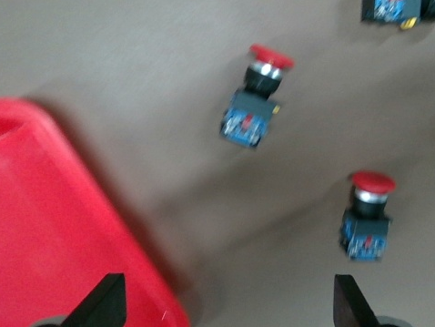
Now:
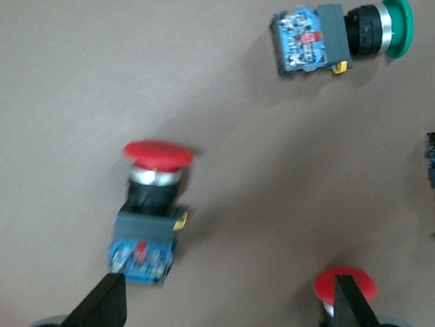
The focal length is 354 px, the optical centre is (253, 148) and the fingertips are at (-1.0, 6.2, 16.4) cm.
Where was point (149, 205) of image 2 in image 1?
[261, 90]
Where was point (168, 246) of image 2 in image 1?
[266, 122]
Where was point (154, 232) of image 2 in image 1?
[259, 110]
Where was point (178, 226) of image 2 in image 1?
[275, 110]
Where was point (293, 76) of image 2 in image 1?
[372, 23]
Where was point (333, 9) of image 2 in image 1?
out of view
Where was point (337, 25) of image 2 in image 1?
out of view
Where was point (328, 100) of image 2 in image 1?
[391, 47]
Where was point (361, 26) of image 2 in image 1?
out of view
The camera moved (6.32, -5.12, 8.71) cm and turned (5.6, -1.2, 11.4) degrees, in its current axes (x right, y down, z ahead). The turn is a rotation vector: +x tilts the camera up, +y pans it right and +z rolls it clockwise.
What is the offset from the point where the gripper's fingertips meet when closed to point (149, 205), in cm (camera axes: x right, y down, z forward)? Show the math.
Same point in image 1: (261, 90)
Lens distortion: small
With the camera's turn undone = (261, 90) rotated by (-5.6, 1.2, -11.4) degrees = (260, 124)
Parallax in x = 260 - 149 = 111 px
Pixels from centre = 260 - 253 = 7 px
Depth = (focal length * move right - pixels from centre * move ahead) / parallax = (354 * 6.32 - 7 * 8.71) / 111 = (2237.28 - 60.97) / 111 = 2176.31 / 111 = 19.6 cm
Right of the camera = (x - centre x) * depth / focal length = (149 - 253) * 19.6 / 354 = -5.8 cm
Down from the camera = (y - centre y) * depth / focal length = (205 - 148) * 19.6 / 354 = 3.2 cm
From the fingertips = (right, down, depth) - fingertips = (-5.8, 3.2, 19.6) - (-1.0, 6.2, 16.4) = (-4.8, -3.0, 3.2) cm
Between the fingers? no
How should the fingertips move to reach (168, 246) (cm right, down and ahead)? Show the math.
Same point in image 1: (266, 122)
Lens distortion: small
With the camera's turn undone = (266, 122) rotated by (-5.6, 1.2, -11.4) degrees = (271, 154)
Parallax in x = 271 - 168 = 103 px
Pixels from centre = 271 - 253 = 18 px
Depth = (focal length * move right - pixels from centre * move ahead) / parallax = (354 * 6.32 - 18 * 8.71) / 103 = (2237.28 - 156.78) / 103 = 2080.5 / 103 = 20.2 cm
Right of the camera = (x - centre x) * depth / focal length = (168 - 253) * 20.2 / 354 = -4.9 cm
Down from the camera = (y - centre y) * depth / focal length = (246 - 148) * 20.2 / 354 = 5.6 cm
From the fingertips = (right, down, depth) - fingertips = (-4.9, 5.6, 20.2) - (-1.0, 6.2, 16.4) = (-3.9, -0.6, 3.8) cm
Between the fingers? no
